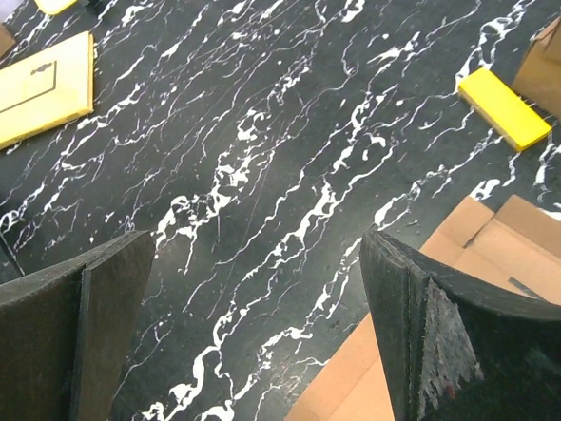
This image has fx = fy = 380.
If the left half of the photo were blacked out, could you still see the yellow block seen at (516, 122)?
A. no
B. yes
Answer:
B. yes
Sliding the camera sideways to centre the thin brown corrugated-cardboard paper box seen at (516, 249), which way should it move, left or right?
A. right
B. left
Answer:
A. right
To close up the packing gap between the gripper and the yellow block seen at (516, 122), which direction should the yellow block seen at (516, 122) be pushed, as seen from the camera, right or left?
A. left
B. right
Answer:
A. left
